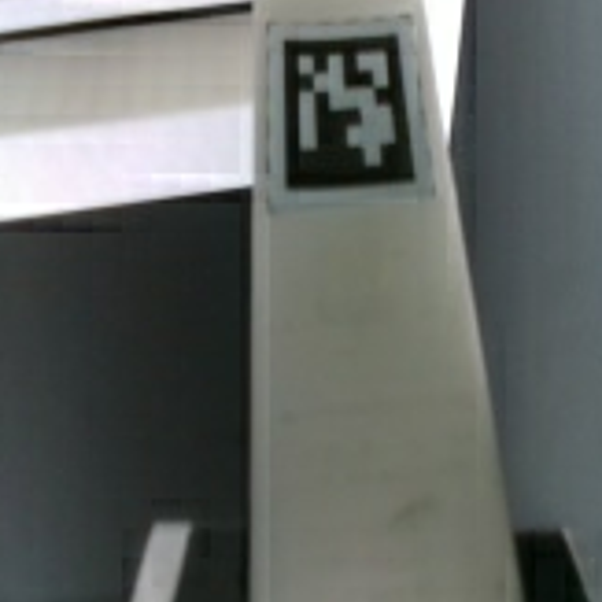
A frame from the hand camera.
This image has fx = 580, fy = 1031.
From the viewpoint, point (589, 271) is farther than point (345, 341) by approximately 20.0 cm.
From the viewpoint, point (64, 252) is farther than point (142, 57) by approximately 5.2 cm.
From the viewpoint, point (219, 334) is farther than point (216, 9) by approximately 7.6 cm.
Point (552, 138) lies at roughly 24.3 cm from the camera.
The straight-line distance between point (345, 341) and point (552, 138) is 19.6 cm.
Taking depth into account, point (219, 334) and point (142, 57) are 9.9 cm apart.
